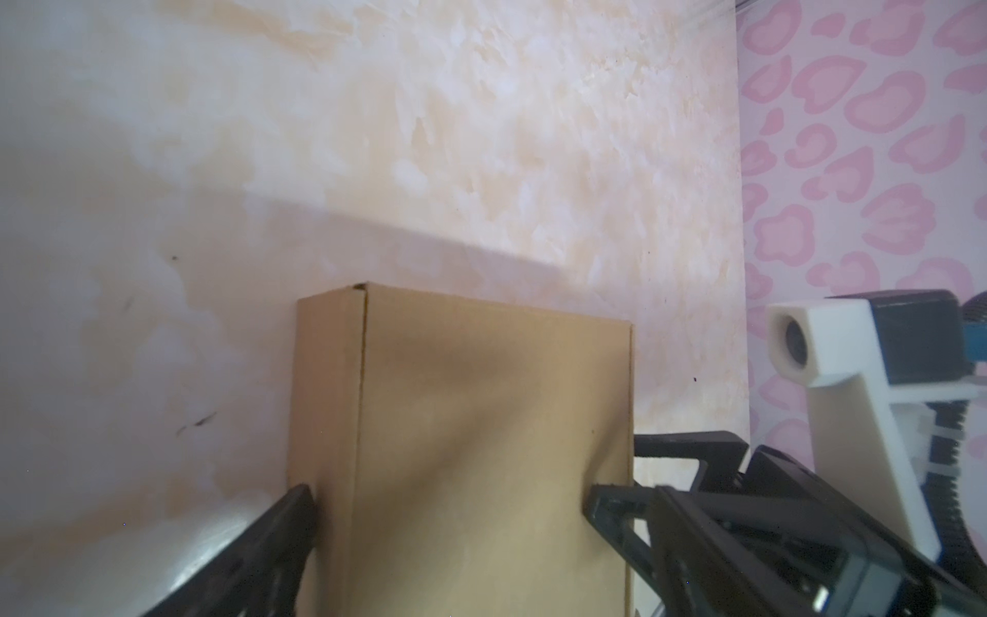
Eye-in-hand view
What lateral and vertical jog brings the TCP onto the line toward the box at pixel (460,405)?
0.5 cm to the left, then 1.5 cm up
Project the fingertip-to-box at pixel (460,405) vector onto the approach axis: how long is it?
2.1 cm
